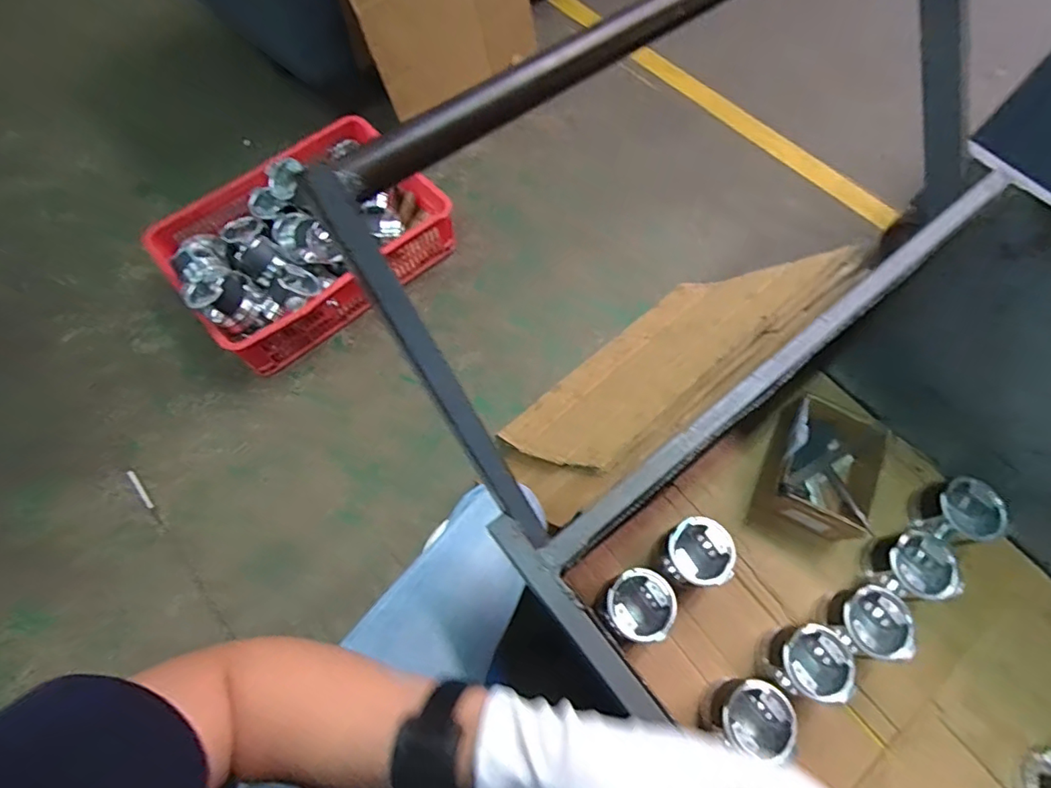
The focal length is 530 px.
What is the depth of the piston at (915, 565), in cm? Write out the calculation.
Edge pixels: (868, 565), (959, 565)
Real span: about 14.4 cm
Apparent span = 959 - 868 = 91 px
Depth = focal length * real span / apparent span = 530 * 14.4 / 91 = 83.9 cm
